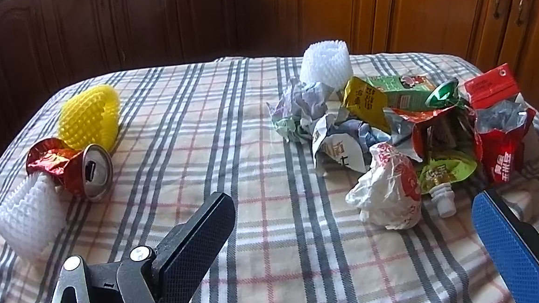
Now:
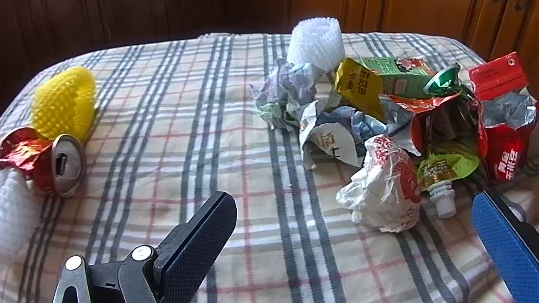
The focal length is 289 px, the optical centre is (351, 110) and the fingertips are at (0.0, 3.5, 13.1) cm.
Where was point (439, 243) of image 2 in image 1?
[440, 239]
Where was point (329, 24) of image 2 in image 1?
[338, 47]
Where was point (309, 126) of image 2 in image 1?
[321, 137]
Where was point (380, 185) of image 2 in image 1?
[383, 184]
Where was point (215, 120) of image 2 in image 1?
[234, 135]
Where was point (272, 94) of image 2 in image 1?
[287, 110]
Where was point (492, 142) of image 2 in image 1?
[486, 146]
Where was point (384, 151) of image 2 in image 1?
[386, 155]
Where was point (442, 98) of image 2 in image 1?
[441, 110]
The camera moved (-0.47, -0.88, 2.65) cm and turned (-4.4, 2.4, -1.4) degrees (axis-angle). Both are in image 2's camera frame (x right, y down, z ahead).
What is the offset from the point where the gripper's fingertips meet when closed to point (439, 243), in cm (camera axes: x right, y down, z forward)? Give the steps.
Same point in image 1: (440, 239)
Lens distortion: noticeable, but triangulation still works here
Corrected for the turn = (440, 239) rotated by (4.4, -2.4, 1.4) degrees = (422, 214)
Parallax in y = 214 - 243 = -29 px
Pixels from centre = 214 - 110 = 104 px
Depth = (focal length × move down - pixels from centre × move ahead) / parallax = (289 × (-0.88) - 104 × 2.65) / (-29) = (-254.32 - 275.6) / (-29) = -529.92 / (-29) = 18.3 cm
Right of the camera ≈ 6.2 cm
Down from the camera ≈ 9.4 cm
Offset = (right, down, depth) - fingertips = (6.2, 9.4, 18.3) - (0.0, 3.5, 13.1) = (6.2, 5.9, 5.2) cm
Between the fingers? no
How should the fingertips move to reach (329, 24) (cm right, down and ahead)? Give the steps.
Same point in image 1: (338, 47)
Lens distortion: small
Corrected for the turn = (338, 47) rotated by (4.4, -2.4, 1.4) degrees = (327, 23)
Parallax in x = 327 - 329 = -2 px, too small to triangulate
Depth by eye ≈ 35.4 cm
Right of the camera ≈ -2.8 cm
Down from the camera ≈ -10.8 cm
Offset = (right, down, depth) - fingertips = (-2.8, -10.8, 35.4) - (0.0, 3.5, 13.1) = (-2.8, -14.3, 22.3) cm
Between the fingers? no
